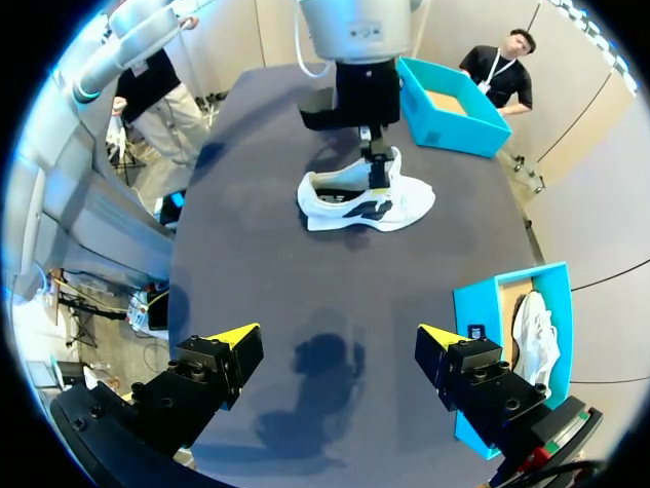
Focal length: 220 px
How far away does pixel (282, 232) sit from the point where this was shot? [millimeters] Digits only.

449

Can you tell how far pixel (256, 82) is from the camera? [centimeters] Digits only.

67.7

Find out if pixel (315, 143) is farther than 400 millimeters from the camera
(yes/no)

Yes

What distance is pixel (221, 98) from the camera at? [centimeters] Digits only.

181.3

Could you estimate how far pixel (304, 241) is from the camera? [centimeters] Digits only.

44.2

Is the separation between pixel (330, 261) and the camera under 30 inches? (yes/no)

Yes

